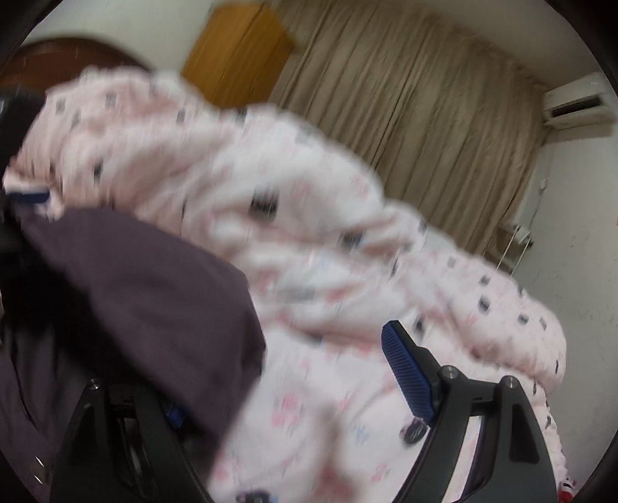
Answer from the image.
So how far is the point at x=206, y=229 from the point at x=221, y=110 in centimetres?
=> Approximately 151 centimeters.
For the point at x=325, y=240 and the point at x=221, y=110, which is farther from the camera?
=> The point at x=221, y=110.
Can you tell how far the point at x=276, y=77 is from the camera in centimetres?
=> Approximately 156 centimeters.
The point at x=411, y=130 or the point at x=376, y=315, farther from camera?
=> The point at x=411, y=130.
In the actual world, the point at x=276, y=77 is how far from the point at x=411, y=130 in centimetres?
=> Approximately 119 centimeters.
Less than 9 centimeters from the camera: is that where the point at x=206, y=229 is? (Y/N)
=> N.
